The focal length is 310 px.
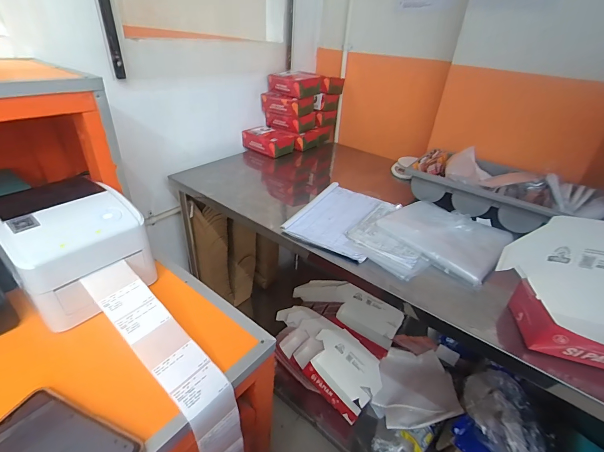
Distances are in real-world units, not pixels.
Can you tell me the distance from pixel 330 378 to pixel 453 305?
2.530 ft

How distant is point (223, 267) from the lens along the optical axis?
3.981 ft

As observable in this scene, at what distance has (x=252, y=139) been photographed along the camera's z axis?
3.823 feet

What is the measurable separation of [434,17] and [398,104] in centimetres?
33.8

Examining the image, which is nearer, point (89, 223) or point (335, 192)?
point (89, 223)

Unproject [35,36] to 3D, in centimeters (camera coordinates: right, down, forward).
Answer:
(-56.8, -40.6, 65.8)

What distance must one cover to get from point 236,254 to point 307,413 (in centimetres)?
67.7

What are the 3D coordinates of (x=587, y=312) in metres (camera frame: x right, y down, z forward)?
(0.544, 0.165, 0.587)

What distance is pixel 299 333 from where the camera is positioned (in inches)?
49.59

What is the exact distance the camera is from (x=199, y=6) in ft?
4.853

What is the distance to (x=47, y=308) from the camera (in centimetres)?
42.4

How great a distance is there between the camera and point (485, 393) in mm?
965

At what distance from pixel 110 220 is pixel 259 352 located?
30.1 cm

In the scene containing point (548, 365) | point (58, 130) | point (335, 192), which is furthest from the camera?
point (335, 192)

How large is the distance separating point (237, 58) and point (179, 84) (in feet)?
0.848

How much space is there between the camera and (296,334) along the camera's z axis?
1264 mm

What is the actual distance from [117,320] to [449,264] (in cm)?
61.4

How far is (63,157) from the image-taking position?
2.374 feet

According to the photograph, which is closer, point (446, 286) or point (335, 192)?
point (446, 286)

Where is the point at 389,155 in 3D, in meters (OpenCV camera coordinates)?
(0.434, -0.350, 1.532)

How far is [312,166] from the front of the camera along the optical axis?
1.372m

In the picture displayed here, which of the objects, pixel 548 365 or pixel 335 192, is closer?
pixel 548 365

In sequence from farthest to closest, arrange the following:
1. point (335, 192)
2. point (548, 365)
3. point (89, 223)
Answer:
point (335, 192) → point (548, 365) → point (89, 223)
